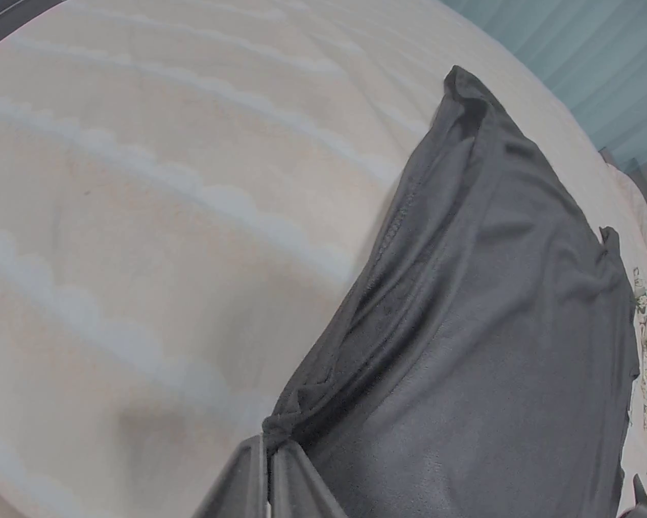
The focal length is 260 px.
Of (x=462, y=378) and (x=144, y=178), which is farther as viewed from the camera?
(x=462, y=378)

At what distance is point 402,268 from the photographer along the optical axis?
0.131m

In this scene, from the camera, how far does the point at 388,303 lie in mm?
122

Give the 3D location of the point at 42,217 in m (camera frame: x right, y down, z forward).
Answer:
(-0.128, -0.027, 0.081)

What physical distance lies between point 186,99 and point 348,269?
0.462 feet

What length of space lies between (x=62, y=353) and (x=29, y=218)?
71 mm

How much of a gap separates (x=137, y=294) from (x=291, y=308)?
0.213ft

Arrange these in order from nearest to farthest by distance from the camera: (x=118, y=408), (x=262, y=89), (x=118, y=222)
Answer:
(x=118, y=408) → (x=118, y=222) → (x=262, y=89)

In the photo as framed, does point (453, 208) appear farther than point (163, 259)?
Yes

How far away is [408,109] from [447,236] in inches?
5.11

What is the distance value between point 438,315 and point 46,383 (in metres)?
0.179

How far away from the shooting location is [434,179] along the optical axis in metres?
0.170

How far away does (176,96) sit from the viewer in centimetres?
13.9

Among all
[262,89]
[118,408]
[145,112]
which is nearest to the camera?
[118,408]

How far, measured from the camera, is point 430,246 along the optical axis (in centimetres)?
14.6

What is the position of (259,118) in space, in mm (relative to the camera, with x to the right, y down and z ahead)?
(-35, -87, 151)

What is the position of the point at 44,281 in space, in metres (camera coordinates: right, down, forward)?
(-0.115, 0.004, 0.072)

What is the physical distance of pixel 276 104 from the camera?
6.36 inches

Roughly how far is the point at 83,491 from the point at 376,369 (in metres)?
0.132

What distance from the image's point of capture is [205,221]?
11.2 centimetres

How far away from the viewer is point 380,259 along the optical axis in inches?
5.14

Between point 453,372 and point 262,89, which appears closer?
point 453,372

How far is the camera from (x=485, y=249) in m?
0.170
